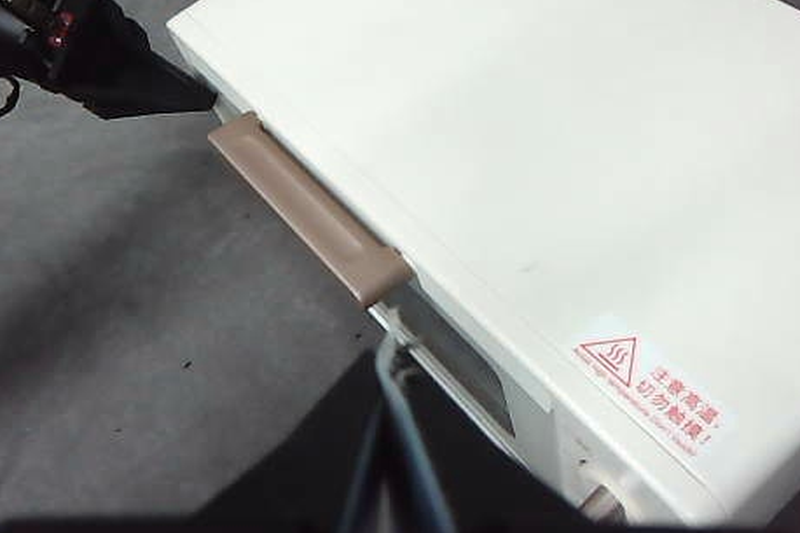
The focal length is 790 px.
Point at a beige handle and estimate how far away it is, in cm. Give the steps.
Location: (369, 266)
Edges: (289, 225), (325, 191)
Size in pixels = sqrt((325 - 289)**2 + (225 - 191)**2) = 50 px
Physical size ~ 2.2 cm
Distance = focal length * physical size / size in pixels = 790 * 2.2 / 50 = 34.8 cm
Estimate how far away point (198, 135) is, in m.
0.667
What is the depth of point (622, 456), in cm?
25.3
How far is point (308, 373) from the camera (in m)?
0.517
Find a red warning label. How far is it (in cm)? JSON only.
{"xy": [613, 353], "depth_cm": 27.0}
